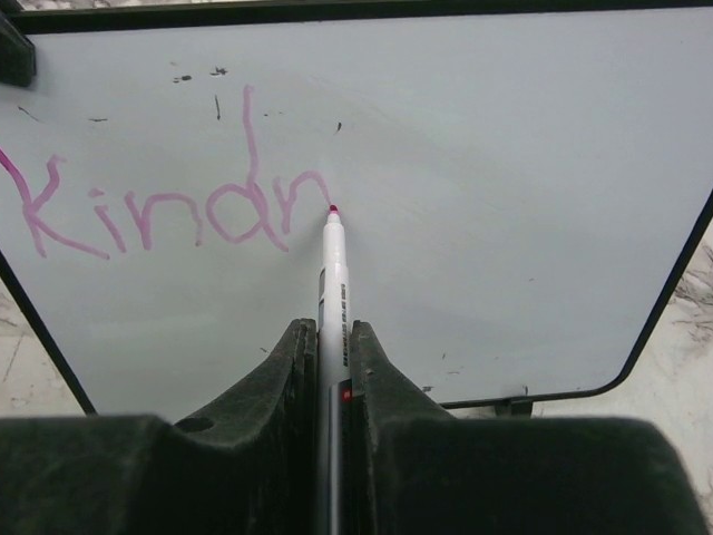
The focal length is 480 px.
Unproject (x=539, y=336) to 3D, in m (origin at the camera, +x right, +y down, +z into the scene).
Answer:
(0.094, 0.035, 0.249)

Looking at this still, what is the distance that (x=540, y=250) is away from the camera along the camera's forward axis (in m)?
0.213

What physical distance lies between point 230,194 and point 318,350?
0.258 ft

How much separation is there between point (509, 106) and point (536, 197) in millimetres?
43

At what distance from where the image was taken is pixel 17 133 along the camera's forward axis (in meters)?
0.162

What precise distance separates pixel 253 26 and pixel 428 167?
78 millimetres

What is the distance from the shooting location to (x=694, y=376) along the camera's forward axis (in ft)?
1.047

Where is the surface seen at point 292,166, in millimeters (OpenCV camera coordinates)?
(-24, -37, 179)

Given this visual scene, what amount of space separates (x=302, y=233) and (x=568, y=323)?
144 mm

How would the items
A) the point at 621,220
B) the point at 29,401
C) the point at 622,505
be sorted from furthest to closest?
the point at 29,401 → the point at 621,220 → the point at 622,505

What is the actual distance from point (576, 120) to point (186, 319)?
18.1 centimetres

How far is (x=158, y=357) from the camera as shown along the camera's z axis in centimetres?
23.3

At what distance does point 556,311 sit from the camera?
238mm

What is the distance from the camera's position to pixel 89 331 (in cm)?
21.9

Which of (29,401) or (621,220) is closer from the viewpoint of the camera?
(621,220)

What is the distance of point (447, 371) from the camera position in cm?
25.9

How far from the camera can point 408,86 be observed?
164 millimetres

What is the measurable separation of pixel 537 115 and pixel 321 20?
0.272 feet

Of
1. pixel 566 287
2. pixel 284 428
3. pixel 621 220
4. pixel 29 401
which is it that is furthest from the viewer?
pixel 29 401

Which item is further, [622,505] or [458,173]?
[458,173]

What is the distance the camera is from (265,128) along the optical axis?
0.169 m

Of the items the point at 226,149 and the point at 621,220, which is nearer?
the point at 226,149

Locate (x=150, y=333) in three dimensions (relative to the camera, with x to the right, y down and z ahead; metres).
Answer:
(-0.096, 0.031, 0.223)
